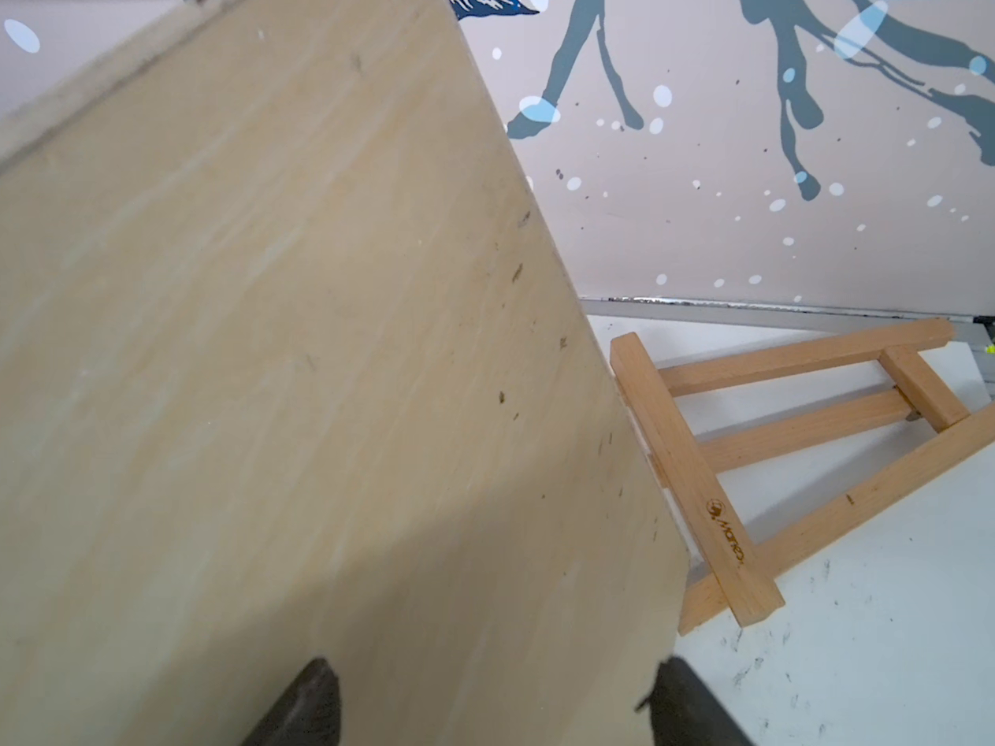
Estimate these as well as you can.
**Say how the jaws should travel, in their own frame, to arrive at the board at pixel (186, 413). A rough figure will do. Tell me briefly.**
It needs 5 centimetres left, 5 centimetres up and 1 centimetre forward.

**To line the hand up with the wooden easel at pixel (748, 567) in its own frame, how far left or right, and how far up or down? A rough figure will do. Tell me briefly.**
You'd move 14 centimetres right and 13 centimetres down.

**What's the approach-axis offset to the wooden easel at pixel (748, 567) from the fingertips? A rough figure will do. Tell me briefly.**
The wooden easel at pixel (748, 567) is 16 centimetres ahead.

